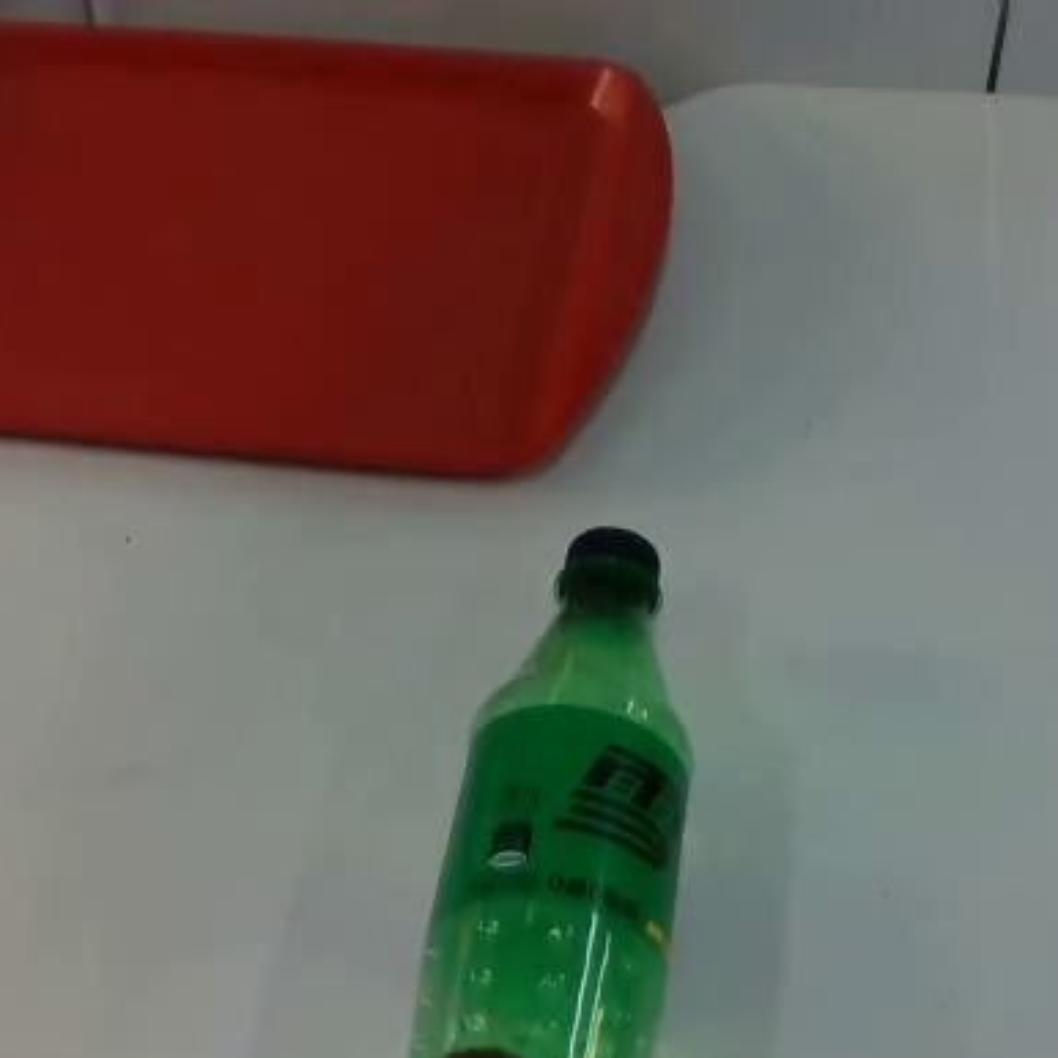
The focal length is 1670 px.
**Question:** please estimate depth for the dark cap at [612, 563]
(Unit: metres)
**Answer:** about 0.483 metres

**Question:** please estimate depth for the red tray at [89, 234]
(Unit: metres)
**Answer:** about 0.659 metres

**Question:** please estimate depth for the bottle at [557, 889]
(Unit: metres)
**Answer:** about 0.392 metres

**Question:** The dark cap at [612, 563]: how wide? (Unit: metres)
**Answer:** about 0.027 metres

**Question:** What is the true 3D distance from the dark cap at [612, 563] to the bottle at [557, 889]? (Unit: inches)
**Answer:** about 4.9 inches

